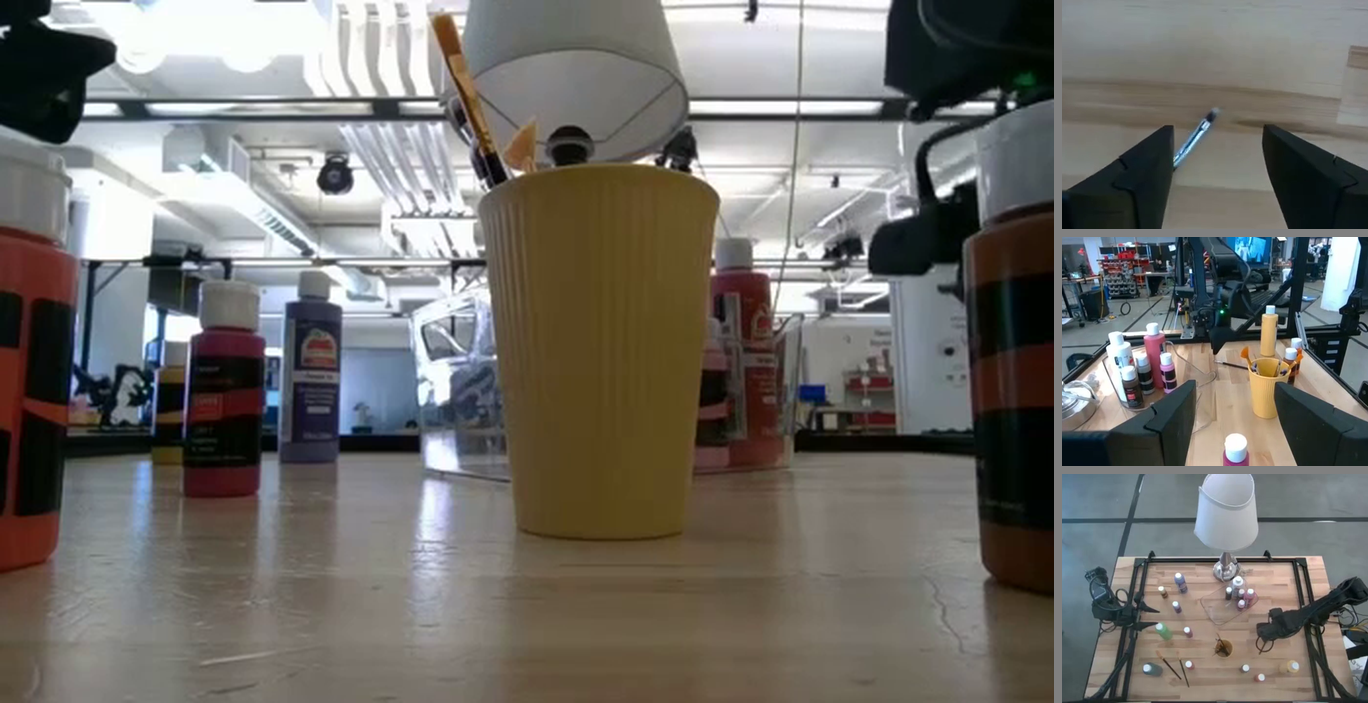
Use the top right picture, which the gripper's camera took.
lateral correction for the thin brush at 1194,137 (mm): left by 13
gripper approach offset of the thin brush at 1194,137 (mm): 32
